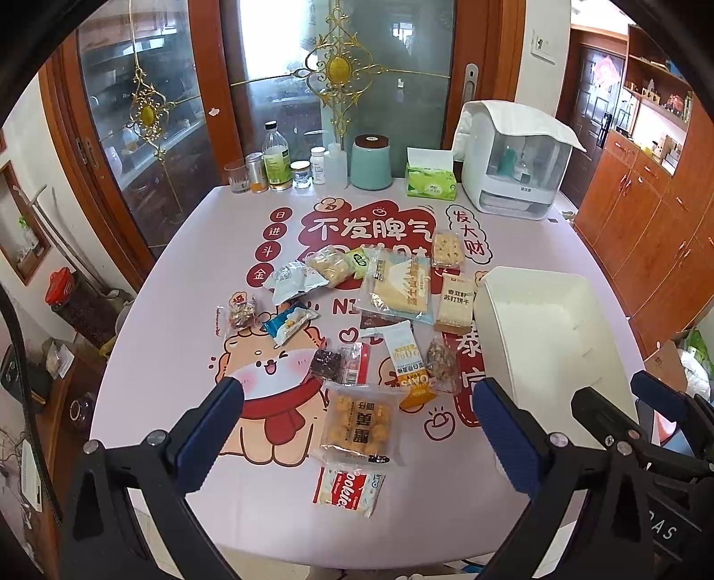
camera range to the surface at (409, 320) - 44.0 cm
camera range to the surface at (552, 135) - 42.2 cm
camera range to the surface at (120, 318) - 107.6 cm
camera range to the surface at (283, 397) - 36.0 cm
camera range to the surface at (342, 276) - 47.1 cm
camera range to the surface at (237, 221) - 62.4 cm
